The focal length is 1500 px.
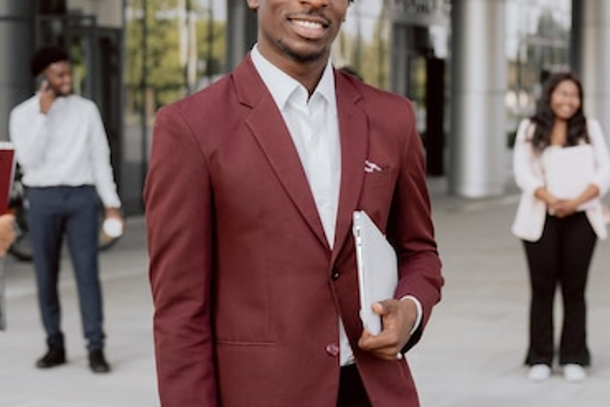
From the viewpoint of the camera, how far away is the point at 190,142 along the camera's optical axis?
291 centimetres

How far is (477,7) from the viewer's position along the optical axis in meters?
26.1

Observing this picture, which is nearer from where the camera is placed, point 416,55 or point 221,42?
point 221,42

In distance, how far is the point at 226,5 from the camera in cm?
2391

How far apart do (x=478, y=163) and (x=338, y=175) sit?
913 inches

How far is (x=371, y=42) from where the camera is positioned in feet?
94.2

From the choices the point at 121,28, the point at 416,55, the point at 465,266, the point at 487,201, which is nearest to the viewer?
the point at 465,266

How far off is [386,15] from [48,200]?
1970 cm

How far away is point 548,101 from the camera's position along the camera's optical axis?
942 centimetres

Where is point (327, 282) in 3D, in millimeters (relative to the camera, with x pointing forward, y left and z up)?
(2950, -44, -155)

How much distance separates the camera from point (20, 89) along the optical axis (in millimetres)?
19466

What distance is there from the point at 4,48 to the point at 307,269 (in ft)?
55.8

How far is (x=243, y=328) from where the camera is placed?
117 inches

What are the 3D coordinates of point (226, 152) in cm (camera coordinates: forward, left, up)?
(294, 15, 10)

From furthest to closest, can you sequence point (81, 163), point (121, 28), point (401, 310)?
point (121, 28) → point (81, 163) → point (401, 310)

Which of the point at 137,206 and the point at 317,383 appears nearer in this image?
the point at 317,383

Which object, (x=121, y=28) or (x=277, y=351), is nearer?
(x=277, y=351)

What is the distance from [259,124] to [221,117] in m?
0.08

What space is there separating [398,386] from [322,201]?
16.1 inches

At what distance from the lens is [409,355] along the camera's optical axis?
10.7 metres

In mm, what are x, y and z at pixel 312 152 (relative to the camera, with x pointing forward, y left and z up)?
(3030, -15, 103)

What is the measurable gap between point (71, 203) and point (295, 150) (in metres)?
6.98

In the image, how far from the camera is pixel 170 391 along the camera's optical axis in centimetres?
291
